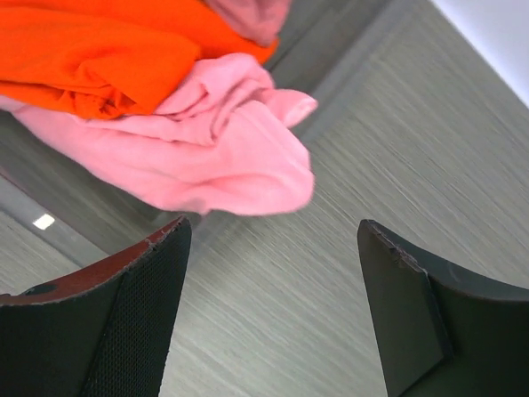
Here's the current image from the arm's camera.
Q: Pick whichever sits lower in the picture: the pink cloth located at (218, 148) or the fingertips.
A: the fingertips
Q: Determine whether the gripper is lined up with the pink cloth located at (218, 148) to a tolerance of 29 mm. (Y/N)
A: N
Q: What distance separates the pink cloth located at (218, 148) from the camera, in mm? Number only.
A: 239
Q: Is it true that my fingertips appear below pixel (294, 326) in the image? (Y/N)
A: N
